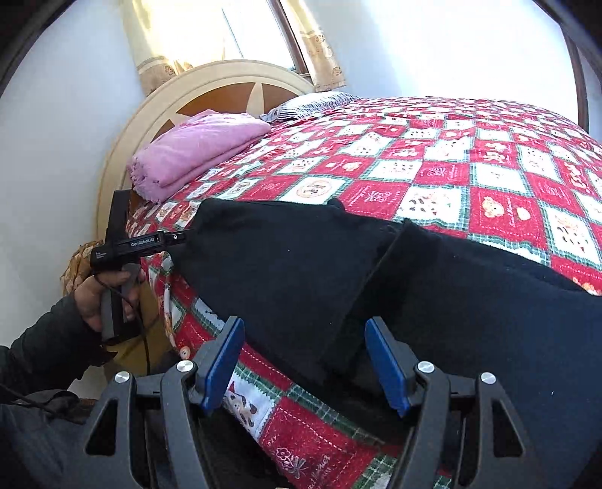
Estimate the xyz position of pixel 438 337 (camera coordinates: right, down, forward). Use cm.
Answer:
(8.6, 5.0, 12.3)

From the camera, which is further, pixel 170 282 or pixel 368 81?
pixel 368 81

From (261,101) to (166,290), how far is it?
1451mm

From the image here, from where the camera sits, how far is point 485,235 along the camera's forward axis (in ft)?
0.547

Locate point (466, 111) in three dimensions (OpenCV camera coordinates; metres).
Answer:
(0.593, -0.535, 0.551)

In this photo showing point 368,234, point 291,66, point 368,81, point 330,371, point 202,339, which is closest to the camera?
point 330,371

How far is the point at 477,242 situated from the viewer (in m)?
0.146

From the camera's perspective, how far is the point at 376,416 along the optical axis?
113 mm

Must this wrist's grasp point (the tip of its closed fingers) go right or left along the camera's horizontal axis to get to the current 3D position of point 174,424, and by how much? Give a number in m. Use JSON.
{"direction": "left", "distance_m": 0.037}

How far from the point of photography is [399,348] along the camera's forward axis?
8.5 centimetres

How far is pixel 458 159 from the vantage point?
30.0cm

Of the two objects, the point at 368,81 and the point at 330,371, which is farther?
the point at 368,81

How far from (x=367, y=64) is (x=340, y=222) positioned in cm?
250.5

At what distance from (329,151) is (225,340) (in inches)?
18.64

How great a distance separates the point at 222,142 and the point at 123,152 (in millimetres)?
562

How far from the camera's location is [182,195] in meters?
0.619

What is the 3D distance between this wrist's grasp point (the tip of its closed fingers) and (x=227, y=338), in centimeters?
4.8

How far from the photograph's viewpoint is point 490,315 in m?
0.110

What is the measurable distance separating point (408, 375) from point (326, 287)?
122 millimetres

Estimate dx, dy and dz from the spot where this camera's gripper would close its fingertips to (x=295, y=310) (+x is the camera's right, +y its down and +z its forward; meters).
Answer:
(-0.007, 0.006, 0.056)

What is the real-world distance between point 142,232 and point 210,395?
2.387ft

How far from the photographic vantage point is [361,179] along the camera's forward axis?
328 mm

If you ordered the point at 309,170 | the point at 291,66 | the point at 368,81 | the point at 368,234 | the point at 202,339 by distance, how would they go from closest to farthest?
the point at 368,234 < the point at 202,339 < the point at 309,170 < the point at 291,66 < the point at 368,81

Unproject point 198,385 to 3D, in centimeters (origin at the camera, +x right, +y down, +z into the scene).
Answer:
(-3.7, 4.5, 6.7)

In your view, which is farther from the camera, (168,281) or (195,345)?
(168,281)

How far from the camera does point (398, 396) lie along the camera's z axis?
66 mm

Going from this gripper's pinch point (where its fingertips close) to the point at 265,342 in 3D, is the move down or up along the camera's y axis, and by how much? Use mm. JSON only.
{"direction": "down", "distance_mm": 31}
